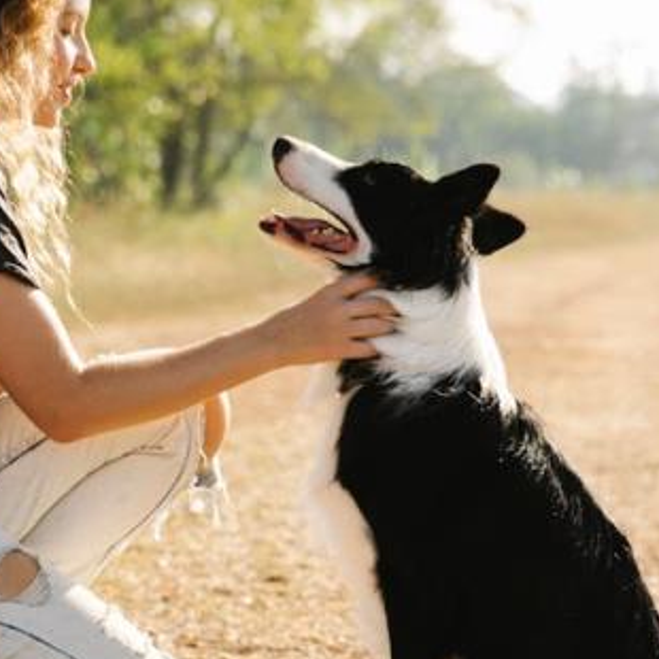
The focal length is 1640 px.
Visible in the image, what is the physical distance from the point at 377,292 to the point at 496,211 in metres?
0.34

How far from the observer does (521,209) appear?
131 ft

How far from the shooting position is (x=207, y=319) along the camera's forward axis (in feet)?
47.5

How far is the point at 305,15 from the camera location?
24616mm

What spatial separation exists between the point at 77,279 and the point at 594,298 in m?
6.15

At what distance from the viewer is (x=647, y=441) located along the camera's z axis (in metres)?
9.33

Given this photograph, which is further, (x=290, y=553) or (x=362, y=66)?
(x=362, y=66)

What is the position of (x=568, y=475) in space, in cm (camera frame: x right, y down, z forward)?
(53, 32, 368)

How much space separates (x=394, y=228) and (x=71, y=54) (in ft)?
2.74

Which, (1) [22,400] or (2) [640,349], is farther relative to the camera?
(2) [640,349]

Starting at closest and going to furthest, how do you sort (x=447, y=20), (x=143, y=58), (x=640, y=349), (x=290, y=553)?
(x=290, y=553), (x=640, y=349), (x=143, y=58), (x=447, y=20)

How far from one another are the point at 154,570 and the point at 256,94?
26.4 metres

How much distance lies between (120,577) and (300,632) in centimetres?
92

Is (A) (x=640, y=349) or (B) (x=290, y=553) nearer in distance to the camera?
(B) (x=290, y=553)

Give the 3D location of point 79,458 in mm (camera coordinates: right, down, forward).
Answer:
(-558, 288, 3631)

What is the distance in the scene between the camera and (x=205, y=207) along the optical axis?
30.2 meters

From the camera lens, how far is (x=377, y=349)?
3.57 meters

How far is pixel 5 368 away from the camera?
321 centimetres

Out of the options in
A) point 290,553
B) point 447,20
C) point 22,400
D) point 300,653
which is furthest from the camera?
point 447,20

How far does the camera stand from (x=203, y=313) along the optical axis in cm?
1510

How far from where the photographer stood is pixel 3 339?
10.4 feet

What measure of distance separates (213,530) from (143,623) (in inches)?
57.4

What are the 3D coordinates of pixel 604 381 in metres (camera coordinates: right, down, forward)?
(1.95, 0.37, 11.75)
